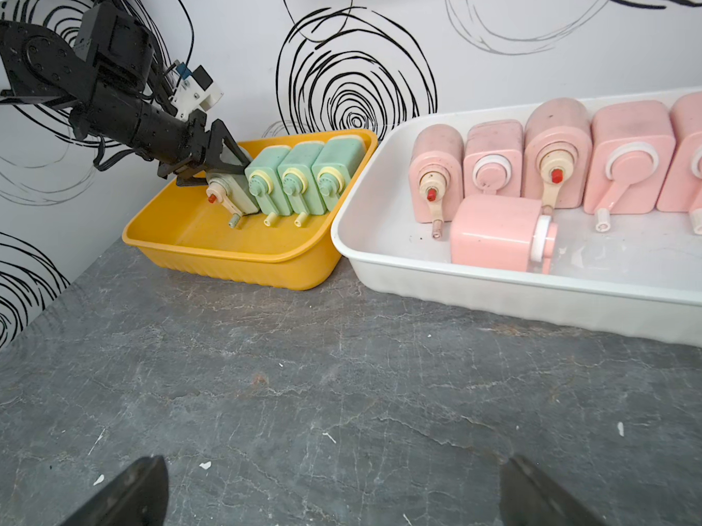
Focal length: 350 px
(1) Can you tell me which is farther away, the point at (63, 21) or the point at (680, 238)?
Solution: the point at (63, 21)
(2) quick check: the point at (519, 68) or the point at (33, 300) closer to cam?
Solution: the point at (519, 68)
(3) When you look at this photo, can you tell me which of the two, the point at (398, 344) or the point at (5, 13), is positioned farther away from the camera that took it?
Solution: the point at (5, 13)
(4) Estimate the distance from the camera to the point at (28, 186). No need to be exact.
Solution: 581 mm
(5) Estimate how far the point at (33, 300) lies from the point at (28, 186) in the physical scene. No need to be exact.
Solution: 191 mm
